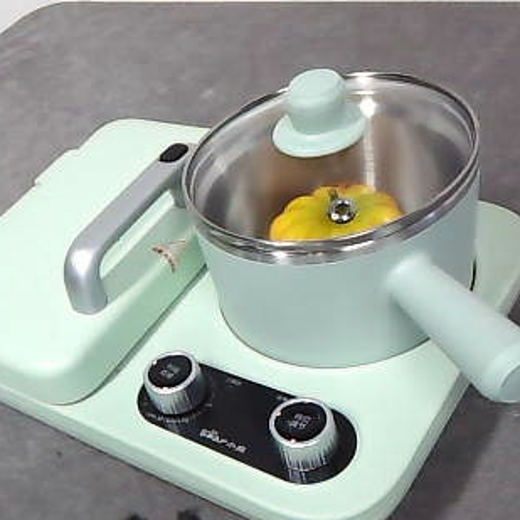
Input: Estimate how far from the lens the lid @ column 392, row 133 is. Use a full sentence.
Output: From the viewpoint of this photo, the lid @ column 392, row 133 is 428mm away.
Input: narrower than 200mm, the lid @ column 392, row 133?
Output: yes
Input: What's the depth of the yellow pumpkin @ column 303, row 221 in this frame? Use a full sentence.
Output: The yellow pumpkin @ column 303, row 221 sits 434mm from the camera.
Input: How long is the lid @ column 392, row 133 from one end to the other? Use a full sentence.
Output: From one end to the other, the lid @ column 392, row 133 is roughly 155mm.
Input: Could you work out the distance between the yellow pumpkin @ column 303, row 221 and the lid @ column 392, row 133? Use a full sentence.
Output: The yellow pumpkin @ column 303, row 221 and the lid @ column 392, row 133 sit about 68mm from each other.
